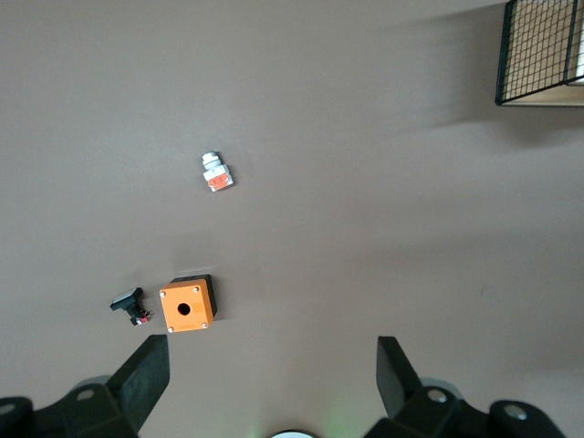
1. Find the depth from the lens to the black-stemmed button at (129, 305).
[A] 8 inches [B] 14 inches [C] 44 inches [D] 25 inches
D
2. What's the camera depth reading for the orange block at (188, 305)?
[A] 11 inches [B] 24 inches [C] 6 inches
B
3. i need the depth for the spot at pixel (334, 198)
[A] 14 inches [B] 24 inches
B
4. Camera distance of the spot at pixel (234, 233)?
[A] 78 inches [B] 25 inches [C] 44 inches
B
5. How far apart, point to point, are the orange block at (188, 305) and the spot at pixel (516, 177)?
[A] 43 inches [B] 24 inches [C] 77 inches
B
